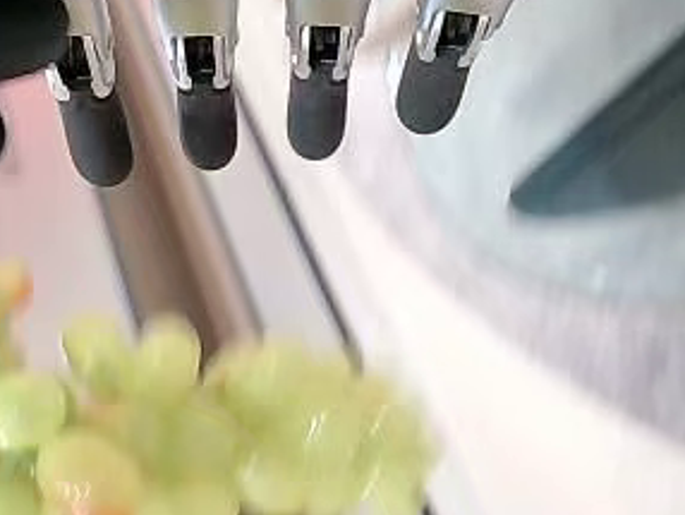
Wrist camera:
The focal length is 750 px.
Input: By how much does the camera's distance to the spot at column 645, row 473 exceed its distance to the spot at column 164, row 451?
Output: Close to 99.1 cm.
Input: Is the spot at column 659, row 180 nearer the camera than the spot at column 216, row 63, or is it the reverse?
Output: the spot at column 216, row 63
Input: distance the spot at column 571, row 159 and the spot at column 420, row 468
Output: Roughly 54.0 cm.
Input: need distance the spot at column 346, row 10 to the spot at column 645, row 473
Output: Estimated: 114.7 cm.
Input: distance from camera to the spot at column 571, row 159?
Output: Approximately 68.4 cm.
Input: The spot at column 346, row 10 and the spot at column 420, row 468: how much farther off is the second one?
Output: It's 4.8 cm deeper.
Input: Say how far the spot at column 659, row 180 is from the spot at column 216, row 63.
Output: It's about 57.6 cm.
